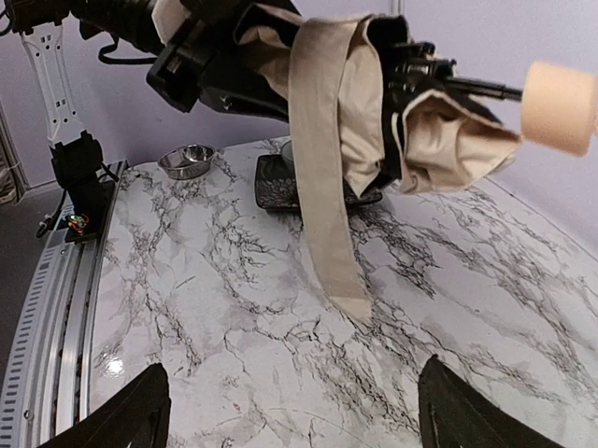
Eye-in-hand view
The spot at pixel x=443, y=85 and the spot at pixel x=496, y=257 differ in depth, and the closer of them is the spot at pixel x=443, y=85.
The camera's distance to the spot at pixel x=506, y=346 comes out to 27.1 cm.
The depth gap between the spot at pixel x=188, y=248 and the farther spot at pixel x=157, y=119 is 24.9 cm.
